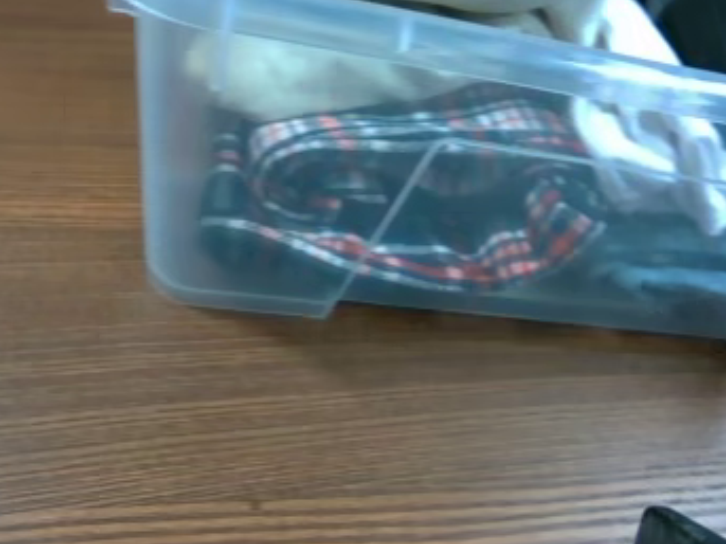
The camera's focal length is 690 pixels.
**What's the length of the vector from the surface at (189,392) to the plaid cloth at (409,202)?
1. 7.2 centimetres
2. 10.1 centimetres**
2.

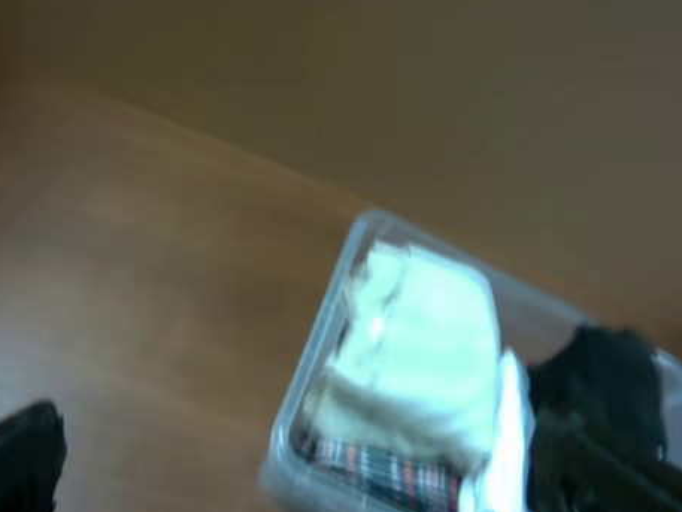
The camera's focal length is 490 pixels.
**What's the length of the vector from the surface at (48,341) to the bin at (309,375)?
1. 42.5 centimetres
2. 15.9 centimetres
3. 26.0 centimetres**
3.

